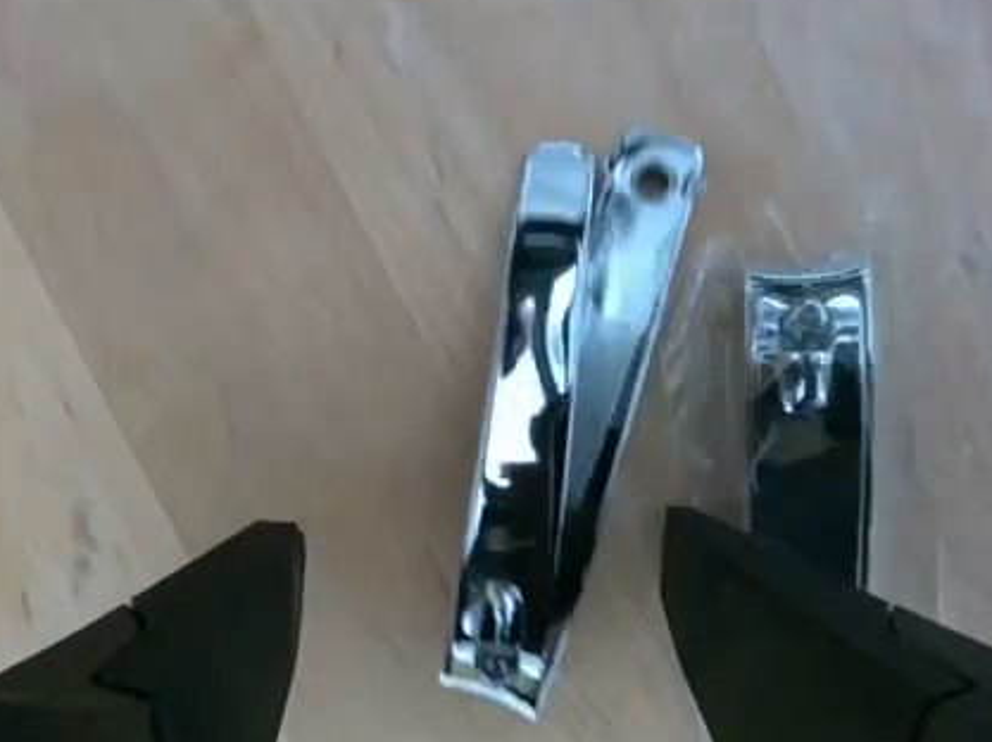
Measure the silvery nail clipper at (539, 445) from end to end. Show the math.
True size ≈ 7.7 cm
Edges: (473, 690), (621, 143)
Apparent size = sqrt((621 - 473)^2 + (690 - 143)^2) = 567 px
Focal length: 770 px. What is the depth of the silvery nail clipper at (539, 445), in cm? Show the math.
Distance from the camera = focal length * true size / apparent size = 770 * 7.7 / 567 = 10.5 cm
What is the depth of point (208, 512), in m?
0.11
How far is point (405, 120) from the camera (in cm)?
10.5
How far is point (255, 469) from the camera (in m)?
0.11
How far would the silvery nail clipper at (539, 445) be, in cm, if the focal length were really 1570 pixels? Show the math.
Distance from the camera = focal length * true size / apparent size = 1570 * 7.7 / 567 = 21.3 cm
